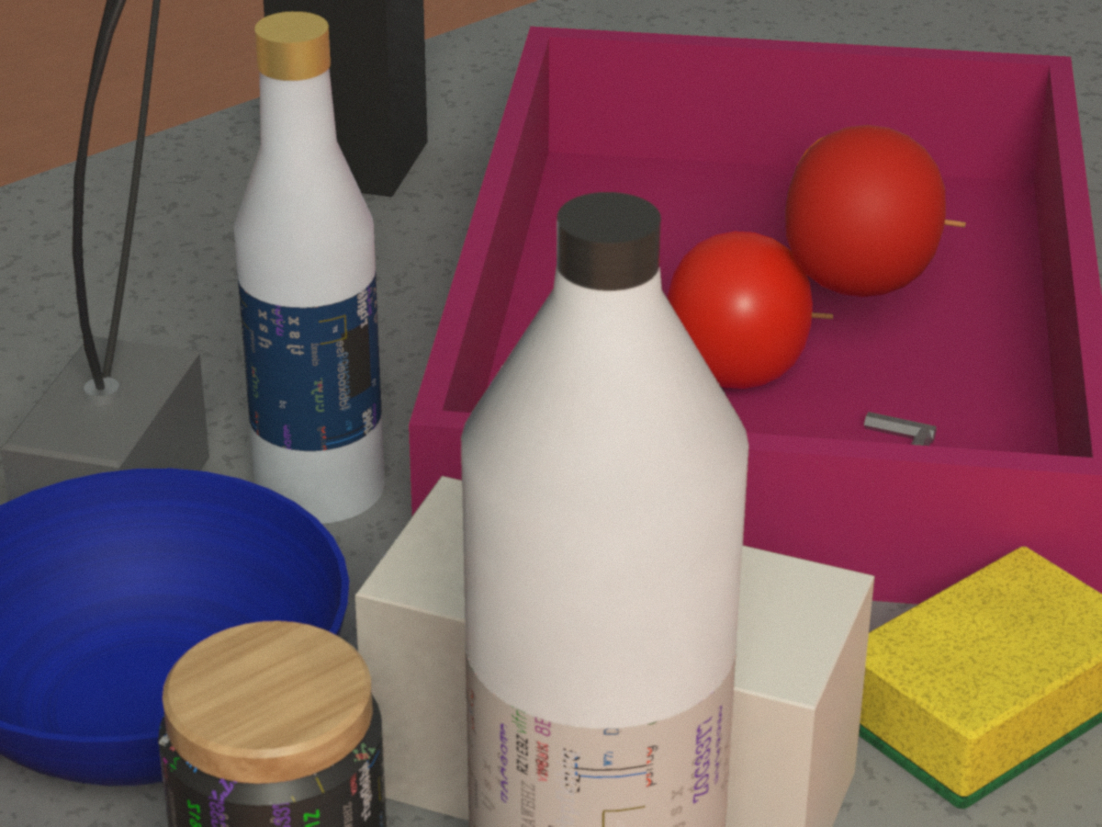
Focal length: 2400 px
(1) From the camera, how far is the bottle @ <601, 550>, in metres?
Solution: 0.703 meters
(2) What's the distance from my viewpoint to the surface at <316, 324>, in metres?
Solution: 1.028 meters
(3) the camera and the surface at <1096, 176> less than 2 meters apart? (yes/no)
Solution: yes
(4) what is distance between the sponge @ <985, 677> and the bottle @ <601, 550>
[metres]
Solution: 0.290 meters
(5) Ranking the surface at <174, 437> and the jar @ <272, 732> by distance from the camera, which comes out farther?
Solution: the surface at <174, 437>
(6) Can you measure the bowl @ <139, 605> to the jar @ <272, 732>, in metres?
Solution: 0.241 meters
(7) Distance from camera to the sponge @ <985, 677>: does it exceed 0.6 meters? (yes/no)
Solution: yes
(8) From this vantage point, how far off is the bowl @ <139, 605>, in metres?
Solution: 1.019 meters
